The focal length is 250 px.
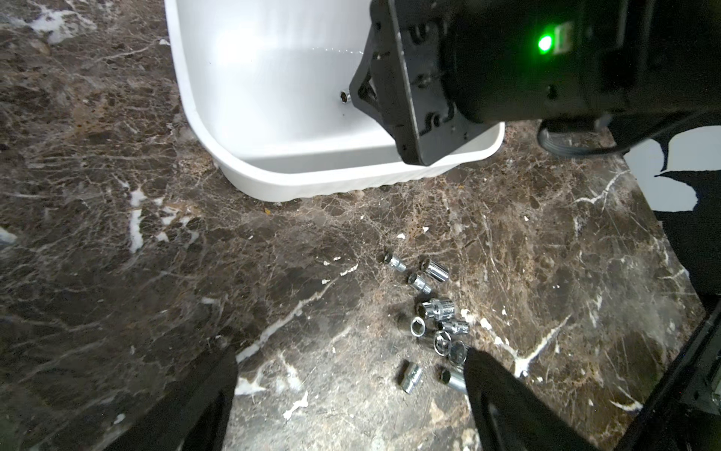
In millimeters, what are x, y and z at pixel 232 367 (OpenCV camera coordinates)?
(-40, 45, 82)

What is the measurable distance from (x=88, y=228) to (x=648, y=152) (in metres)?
0.759

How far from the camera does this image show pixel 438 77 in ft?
0.321

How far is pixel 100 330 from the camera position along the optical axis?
14.0 cm

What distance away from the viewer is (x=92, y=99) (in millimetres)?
170

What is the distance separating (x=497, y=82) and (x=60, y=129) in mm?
245

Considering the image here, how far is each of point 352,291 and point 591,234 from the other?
13.94 inches

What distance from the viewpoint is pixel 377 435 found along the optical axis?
17.6 cm

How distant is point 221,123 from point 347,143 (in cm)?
10.2

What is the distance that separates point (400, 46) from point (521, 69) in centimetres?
4.0

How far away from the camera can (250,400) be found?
155 millimetres

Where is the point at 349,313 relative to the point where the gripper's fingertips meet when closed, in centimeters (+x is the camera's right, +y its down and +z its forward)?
(-0.4, 1.6, 9.8)

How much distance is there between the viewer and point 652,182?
0.453 meters

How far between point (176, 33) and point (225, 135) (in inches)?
2.63

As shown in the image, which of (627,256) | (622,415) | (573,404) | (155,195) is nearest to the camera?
(155,195)

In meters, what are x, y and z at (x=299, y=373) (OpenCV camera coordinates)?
(-0.037, 0.096, 0.169)

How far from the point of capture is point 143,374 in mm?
141

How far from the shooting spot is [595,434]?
249mm

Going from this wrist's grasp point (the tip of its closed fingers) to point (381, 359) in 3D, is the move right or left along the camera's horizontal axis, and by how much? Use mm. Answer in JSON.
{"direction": "right", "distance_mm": 20}

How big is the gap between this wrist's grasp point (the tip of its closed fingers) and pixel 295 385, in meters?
0.096

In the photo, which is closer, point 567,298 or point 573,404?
point 573,404

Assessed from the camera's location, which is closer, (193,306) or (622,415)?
(193,306)

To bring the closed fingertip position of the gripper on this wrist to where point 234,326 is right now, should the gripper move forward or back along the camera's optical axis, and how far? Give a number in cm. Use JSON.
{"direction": "forward", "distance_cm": 6.8}

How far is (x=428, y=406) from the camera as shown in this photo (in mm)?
195

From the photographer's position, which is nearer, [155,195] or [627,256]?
[155,195]

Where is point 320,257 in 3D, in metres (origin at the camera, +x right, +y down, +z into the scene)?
(-0.027, 0.027, 0.197)

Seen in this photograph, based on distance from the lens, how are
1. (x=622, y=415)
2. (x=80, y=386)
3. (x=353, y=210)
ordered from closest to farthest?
(x=80, y=386)
(x=353, y=210)
(x=622, y=415)
